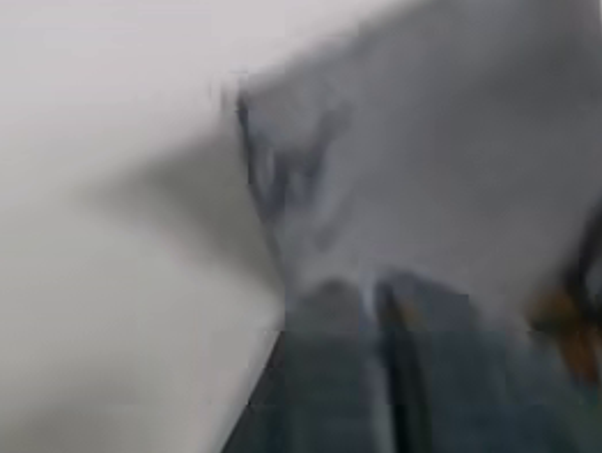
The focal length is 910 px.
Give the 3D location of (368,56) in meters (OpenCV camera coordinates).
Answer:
(0.015, -0.039, 0.208)

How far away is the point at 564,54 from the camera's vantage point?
0.255 meters

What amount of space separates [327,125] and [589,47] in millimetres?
101

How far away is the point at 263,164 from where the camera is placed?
0.631ft

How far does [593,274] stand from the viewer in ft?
0.676

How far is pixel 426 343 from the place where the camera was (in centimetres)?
7.6

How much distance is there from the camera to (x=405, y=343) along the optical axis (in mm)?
77

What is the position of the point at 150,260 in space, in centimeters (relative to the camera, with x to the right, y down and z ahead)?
(-3.2, 0.7, 19.3)

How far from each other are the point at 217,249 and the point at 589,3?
0.475ft

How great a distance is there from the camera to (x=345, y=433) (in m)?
0.067

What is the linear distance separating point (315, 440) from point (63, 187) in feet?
0.496

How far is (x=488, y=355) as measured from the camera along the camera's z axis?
0.075 meters

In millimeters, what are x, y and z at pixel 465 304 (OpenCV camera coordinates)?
(15, 7, 83)

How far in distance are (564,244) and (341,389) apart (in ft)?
0.499

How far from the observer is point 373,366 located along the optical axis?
0.075 metres

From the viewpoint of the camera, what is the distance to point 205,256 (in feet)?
0.644
